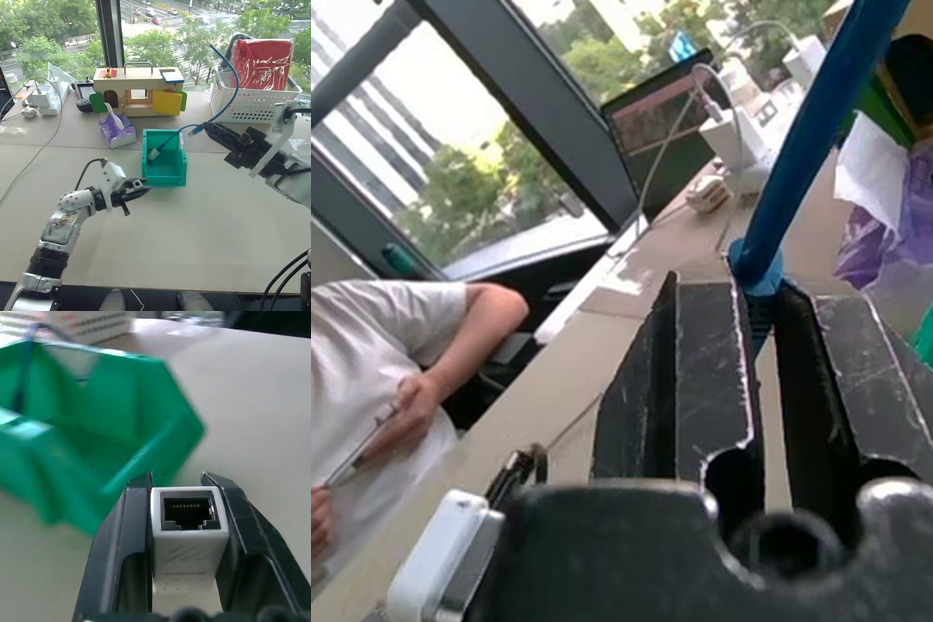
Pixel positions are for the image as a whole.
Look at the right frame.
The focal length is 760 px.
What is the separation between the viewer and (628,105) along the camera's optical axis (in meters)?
1.137

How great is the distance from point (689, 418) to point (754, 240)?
34mm

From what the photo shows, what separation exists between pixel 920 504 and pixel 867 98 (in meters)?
0.486

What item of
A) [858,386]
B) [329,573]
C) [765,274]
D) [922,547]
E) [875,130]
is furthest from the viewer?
[329,573]

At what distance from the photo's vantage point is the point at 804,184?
0.306 ft

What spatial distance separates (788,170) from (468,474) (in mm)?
692

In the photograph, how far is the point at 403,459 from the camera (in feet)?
3.493

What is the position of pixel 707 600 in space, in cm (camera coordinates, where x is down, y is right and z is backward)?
(2.0, 0.6, -5.2)

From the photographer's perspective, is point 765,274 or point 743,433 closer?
point 743,433

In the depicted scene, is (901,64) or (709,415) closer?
(709,415)

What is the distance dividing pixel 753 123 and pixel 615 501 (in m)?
0.706

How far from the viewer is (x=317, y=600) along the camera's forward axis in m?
0.753

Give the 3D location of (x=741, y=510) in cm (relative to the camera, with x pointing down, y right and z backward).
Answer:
(1.9, 1.1, -7.3)

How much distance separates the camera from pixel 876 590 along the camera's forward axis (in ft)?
0.173

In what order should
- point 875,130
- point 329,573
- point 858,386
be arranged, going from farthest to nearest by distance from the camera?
point 329,573 → point 875,130 → point 858,386

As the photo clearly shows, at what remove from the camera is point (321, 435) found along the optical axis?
103.3 centimetres

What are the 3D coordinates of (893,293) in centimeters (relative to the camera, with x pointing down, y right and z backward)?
(-1.0, 15.0, -40.4)

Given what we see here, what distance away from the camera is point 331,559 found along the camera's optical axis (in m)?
1.017

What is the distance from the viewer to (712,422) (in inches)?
2.89

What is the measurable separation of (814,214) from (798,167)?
561mm

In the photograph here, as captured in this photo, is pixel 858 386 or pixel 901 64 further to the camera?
pixel 901 64

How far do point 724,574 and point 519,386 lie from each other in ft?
2.538

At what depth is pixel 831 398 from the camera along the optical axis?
0.250 feet
